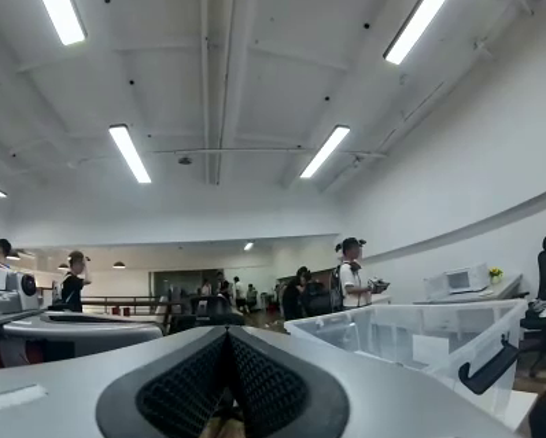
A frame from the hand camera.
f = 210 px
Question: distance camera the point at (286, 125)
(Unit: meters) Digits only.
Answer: 3.036

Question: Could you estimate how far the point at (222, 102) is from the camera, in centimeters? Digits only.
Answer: 225.9

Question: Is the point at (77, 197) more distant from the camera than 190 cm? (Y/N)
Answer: Y

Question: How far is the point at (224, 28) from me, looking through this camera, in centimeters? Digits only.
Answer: 153.1

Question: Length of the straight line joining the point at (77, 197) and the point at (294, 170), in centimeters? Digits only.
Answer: 447.9

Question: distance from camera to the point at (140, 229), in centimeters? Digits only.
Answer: 332.9

